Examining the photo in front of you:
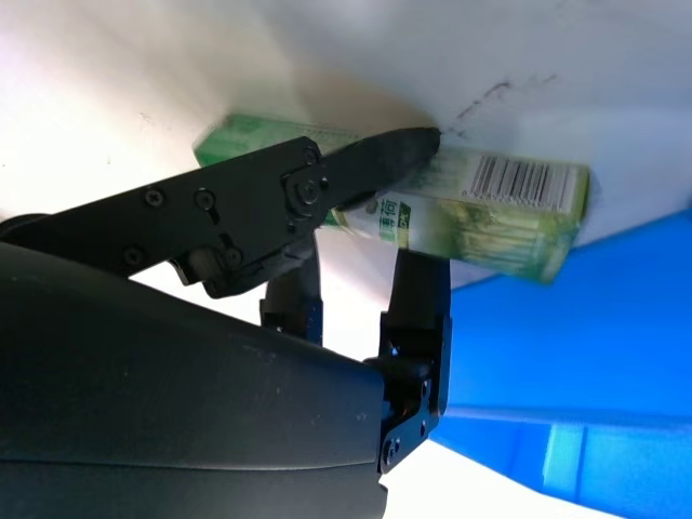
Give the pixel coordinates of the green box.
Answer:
[508,212]

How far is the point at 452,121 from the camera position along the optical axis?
0.436 feet
